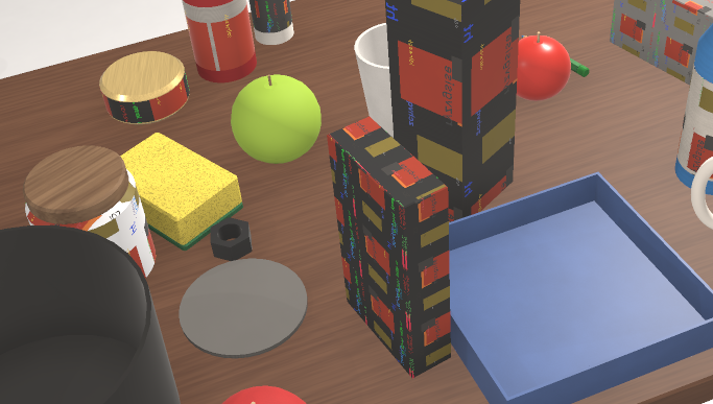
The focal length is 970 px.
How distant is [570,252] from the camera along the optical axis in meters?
0.775

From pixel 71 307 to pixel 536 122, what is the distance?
44.8 cm

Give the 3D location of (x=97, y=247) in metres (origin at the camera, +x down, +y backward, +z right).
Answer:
(0.032, -0.671, -0.180)

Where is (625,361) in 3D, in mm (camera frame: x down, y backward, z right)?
(108, -666, 183)

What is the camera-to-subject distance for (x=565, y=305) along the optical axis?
28.92 inches

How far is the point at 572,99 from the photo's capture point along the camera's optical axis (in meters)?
0.929

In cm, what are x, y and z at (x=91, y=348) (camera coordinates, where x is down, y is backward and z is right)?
(11.1, -73.6, -20.2)

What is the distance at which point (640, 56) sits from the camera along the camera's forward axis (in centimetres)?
96.8

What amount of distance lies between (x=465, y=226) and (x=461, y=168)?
0.152 feet

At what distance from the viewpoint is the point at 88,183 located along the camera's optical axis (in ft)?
2.399

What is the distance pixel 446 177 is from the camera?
0.785 m

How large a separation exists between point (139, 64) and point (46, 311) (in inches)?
12.88

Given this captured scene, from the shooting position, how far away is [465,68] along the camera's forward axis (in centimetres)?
70.6

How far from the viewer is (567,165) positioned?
0.858 meters

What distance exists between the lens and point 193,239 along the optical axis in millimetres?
815
